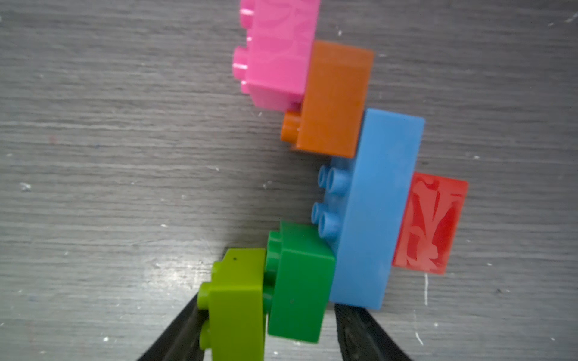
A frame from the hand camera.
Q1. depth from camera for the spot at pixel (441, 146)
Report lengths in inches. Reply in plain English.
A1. 3.6 inches, roughly.

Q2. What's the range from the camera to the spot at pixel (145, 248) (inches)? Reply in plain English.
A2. I'd estimate 3.9 inches.

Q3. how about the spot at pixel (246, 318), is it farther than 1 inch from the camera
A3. Yes.

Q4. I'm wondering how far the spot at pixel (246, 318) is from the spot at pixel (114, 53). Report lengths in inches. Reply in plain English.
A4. Somewhere around 4.5 inches.

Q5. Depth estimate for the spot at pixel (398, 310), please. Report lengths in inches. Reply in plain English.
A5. 4.1 inches.

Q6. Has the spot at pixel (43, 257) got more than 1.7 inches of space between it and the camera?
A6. Yes.

